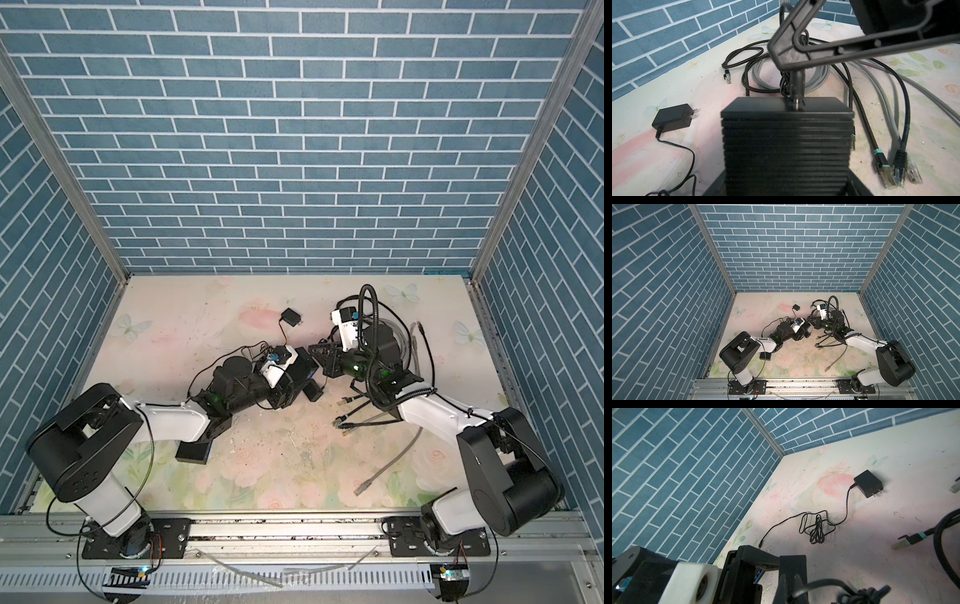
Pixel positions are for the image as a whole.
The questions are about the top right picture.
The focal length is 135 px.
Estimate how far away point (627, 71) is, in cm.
33.9
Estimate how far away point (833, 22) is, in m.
0.516
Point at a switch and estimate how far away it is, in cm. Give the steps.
Location: (786, 143)
Edges: (723, 146), (851, 146)
Size in pixels = 851 - 723 = 128 px
Actual size ~ 6.3 cm
Depth = focal length * actual size / size in pixels = 135 * 6.3 / 128 = 6.6 cm
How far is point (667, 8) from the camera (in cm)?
35.5
